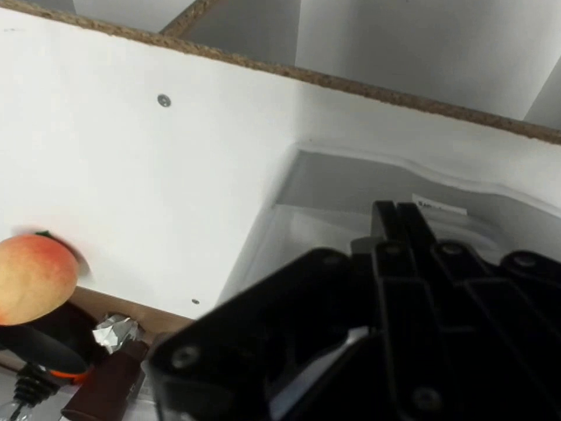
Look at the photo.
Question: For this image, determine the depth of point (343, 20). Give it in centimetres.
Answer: 48.9 centimetres.

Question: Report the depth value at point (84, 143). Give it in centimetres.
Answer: 29.6 centimetres.

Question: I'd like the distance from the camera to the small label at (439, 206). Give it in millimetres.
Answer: 213 millimetres.

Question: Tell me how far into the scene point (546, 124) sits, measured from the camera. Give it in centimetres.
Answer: 42.2 centimetres.

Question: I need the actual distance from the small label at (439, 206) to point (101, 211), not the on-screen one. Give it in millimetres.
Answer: 260 millimetres.

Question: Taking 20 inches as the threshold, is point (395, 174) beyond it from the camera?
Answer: No.

